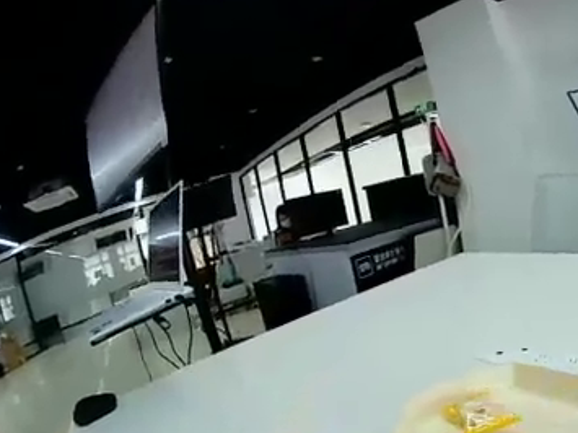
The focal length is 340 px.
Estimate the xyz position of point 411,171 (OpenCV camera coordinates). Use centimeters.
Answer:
(126.4, -51.1, 347.9)

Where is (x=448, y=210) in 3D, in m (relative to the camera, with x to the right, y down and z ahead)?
(1.209, -0.079, 2.443)

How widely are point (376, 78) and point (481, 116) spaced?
5.881 feet

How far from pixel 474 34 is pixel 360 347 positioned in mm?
2512

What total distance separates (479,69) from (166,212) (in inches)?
90.58

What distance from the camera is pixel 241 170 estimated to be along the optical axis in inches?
237.95

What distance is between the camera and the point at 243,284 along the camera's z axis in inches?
179.97

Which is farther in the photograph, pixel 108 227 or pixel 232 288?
pixel 108 227

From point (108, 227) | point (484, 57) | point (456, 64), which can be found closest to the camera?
point (484, 57)

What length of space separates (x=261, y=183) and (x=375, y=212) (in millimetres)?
2755

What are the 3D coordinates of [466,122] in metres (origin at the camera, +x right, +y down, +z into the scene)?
(1.242, -0.757, 2.237)

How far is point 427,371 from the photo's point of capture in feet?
1.181

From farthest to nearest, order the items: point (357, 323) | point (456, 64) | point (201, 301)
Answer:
1. point (456, 64)
2. point (201, 301)
3. point (357, 323)

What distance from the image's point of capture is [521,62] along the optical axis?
6.044 feet

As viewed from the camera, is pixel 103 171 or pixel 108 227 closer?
pixel 103 171

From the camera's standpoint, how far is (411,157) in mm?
3454

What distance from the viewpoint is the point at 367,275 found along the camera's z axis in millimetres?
2178

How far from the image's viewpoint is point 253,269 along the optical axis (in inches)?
193.03

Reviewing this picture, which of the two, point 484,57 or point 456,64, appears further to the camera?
point 456,64

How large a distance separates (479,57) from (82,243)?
6.590 m

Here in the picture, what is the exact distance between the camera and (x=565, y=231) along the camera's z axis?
73.2 centimetres

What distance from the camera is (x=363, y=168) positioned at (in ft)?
13.432

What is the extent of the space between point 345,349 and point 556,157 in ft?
7.347
